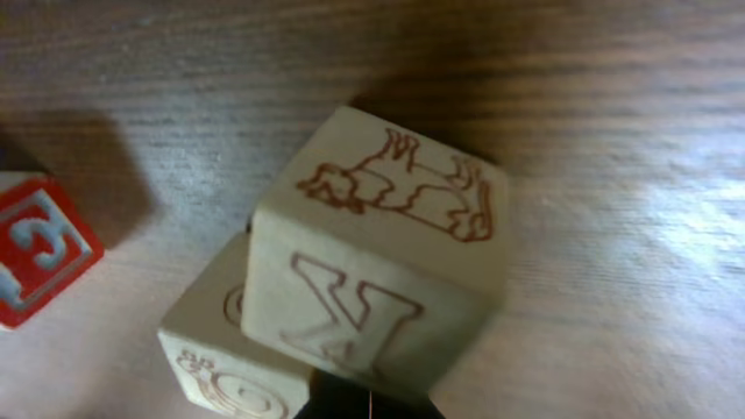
* **which nearer the red-lettered end block at (50, 244) vs the picture block at (378, 250):** The picture block.
* **the picture block at (378, 250) breadth:** 3.1 cm.
